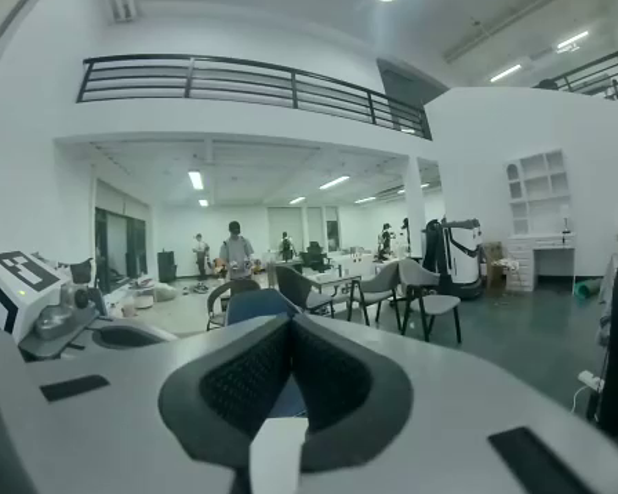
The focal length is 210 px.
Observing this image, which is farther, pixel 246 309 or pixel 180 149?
pixel 180 149

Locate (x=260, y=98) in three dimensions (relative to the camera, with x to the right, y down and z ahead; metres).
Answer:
(-0.829, -2.563, 3.014)

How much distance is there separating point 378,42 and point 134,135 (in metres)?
6.451

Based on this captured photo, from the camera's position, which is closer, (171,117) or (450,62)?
(171,117)

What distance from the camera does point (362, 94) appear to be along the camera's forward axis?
402.3 cm

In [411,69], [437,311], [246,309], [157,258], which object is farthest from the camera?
[157,258]

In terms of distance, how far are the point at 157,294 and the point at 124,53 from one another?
574.7 cm

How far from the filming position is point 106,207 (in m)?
3.785

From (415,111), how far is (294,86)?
3785mm

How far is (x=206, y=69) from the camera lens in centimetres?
249.1

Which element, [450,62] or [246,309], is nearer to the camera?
[246,309]

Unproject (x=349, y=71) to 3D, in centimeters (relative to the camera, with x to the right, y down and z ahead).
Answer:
(110.3, -424.9, 404.0)

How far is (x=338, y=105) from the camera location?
370.8 cm

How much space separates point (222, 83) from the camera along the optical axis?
2.708 meters

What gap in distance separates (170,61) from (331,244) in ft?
24.449

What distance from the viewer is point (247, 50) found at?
2.967m

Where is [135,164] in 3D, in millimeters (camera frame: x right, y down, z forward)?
(-3941, -1739, 3614)

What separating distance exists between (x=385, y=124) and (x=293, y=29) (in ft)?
10.703

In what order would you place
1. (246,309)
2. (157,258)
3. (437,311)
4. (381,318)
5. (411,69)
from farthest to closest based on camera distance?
(157,258), (411,69), (381,318), (437,311), (246,309)

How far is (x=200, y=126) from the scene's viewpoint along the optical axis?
95.30 inches

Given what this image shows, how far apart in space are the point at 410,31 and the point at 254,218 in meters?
8.577

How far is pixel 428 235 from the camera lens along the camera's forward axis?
9.988 feet

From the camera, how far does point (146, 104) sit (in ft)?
6.753
